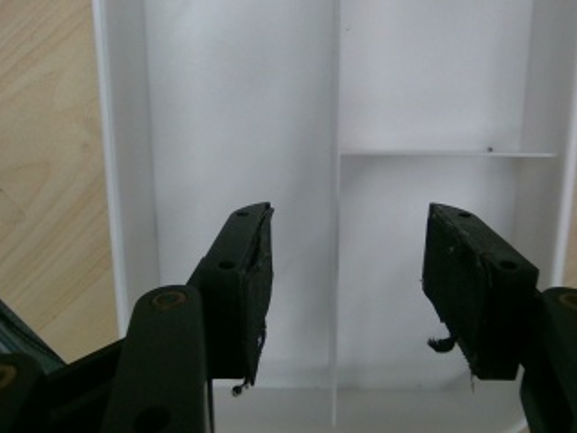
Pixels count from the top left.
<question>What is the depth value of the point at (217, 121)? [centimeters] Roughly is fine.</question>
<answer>16 cm.</answer>
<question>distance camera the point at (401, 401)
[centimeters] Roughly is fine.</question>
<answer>16 cm.</answer>
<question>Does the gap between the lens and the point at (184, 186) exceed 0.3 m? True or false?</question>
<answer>False.</answer>
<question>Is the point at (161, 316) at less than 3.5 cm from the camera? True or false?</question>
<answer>False.</answer>
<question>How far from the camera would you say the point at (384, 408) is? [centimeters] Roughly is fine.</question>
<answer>16 cm.</answer>
